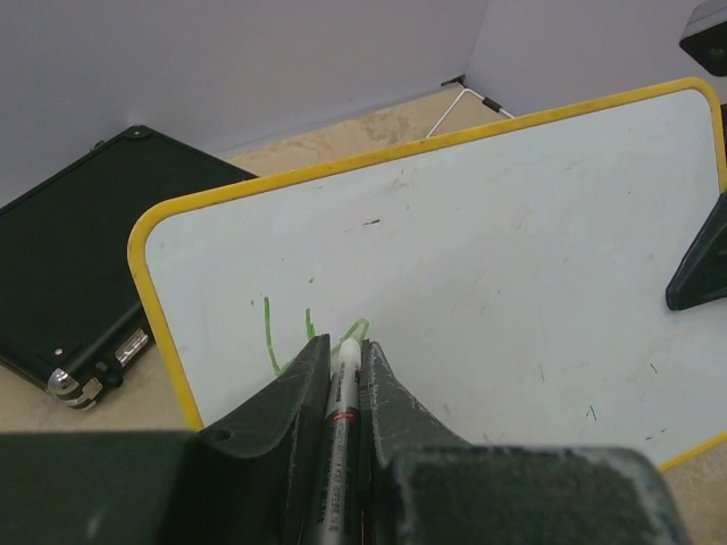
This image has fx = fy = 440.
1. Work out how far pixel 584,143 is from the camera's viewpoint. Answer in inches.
The depth is 8.2 inches.
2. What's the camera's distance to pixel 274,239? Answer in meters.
0.168 meters from the camera.
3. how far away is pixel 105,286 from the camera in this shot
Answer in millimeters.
403 millimeters or so.
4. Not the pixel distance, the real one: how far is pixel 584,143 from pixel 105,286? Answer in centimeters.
40.3 centimeters or so.
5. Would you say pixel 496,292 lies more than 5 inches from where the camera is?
yes
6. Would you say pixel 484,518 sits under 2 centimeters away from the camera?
no
